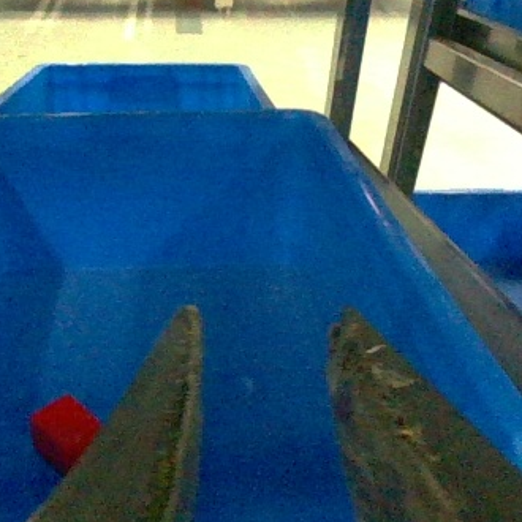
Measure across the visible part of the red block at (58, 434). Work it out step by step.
Actual size ≈ 4.2 cm
Opposite edges: (39, 454), (86, 407)
Size in pixels = √((86 − 39)² + (454 − 407)²) = 66 px
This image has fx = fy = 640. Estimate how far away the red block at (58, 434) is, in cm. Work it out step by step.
Distance from the camera = focal length × actual size ÷ size in pixels = 640 × 4.2 ÷ 66 = 40.7 cm
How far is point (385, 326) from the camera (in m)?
0.38
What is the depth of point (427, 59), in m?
0.91
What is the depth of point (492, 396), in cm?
25.7
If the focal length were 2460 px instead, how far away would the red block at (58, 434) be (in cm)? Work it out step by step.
Distance from the camera = focal length × actual size ÷ size in pixels = 2460 × 4.2 ÷ 66 = 156.5 cm
